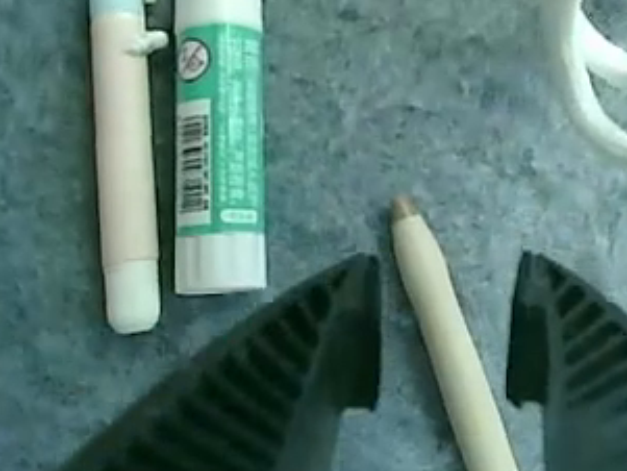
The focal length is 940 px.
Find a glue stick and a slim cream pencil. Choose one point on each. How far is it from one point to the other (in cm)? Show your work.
Glue stick: at (219, 113), depth ≈ 20.4 cm
Slim cream pencil: at (465, 403), depth ≈ 21.2 cm
Offset across the image ≈ 8.5 cm
Depth offset = 21.2 - 20.4 = 0.8 cm
Distance = sqrt(offset across the image^2 + depth offset^2) = sqrt(8.5^2 + 0.8^2) = 8.5 cm
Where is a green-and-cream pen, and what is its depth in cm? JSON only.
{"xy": [121, 19], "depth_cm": 21.3}
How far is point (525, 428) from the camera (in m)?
0.219
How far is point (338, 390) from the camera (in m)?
0.116
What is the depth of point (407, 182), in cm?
22.7
